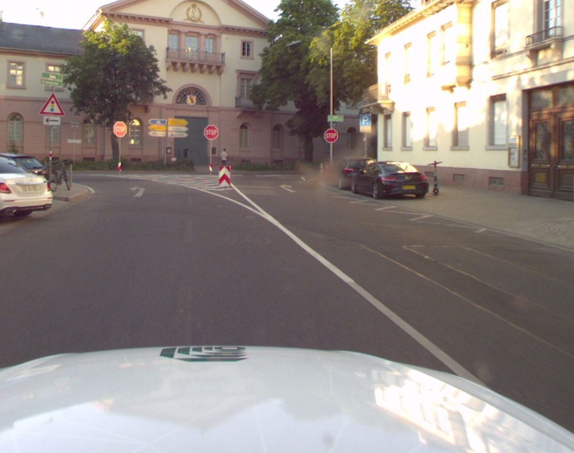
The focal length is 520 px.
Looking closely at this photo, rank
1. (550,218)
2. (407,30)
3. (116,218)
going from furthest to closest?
(407,30), (550,218), (116,218)

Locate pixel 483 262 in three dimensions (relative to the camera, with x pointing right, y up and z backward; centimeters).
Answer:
(276, -46, -836)

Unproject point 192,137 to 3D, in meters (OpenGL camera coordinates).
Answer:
(-9.03, 8.20, -47.53)

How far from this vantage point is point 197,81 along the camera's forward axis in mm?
46758

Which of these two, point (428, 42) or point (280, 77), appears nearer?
point (428, 42)

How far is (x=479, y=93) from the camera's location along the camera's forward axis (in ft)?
72.3

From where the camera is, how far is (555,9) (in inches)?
705

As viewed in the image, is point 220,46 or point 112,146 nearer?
point 112,146

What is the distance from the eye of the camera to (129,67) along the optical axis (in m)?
35.4

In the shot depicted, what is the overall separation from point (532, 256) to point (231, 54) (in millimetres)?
42939

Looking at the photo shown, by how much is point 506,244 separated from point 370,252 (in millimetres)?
2931

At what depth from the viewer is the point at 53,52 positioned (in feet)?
128

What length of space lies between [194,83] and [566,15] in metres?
34.7

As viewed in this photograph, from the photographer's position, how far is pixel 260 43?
4937 centimetres

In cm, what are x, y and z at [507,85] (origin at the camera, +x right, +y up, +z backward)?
(788, 522, -2027)

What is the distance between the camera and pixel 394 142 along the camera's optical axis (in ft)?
100

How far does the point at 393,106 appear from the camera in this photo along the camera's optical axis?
30.3 m

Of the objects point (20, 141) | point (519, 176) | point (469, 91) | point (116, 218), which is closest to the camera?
point (116, 218)

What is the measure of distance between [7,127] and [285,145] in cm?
2662

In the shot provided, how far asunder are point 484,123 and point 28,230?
1808 cm

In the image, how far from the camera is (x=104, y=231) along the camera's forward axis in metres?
9.91

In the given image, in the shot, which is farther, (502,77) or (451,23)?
(451,23)

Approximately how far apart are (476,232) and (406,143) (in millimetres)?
18492
